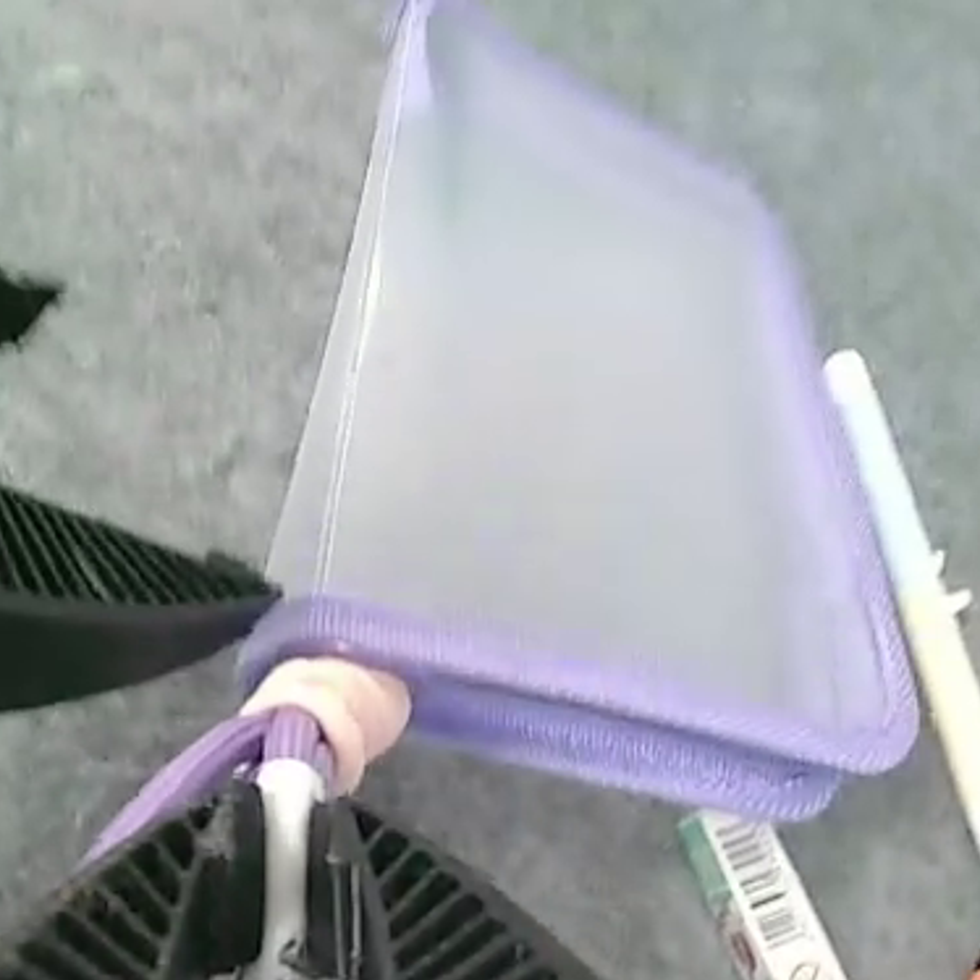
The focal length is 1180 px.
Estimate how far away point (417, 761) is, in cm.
28.2
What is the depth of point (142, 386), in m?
0.308
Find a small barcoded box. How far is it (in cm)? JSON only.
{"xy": [771, 928], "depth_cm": 26.2}
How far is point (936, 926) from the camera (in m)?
0.283
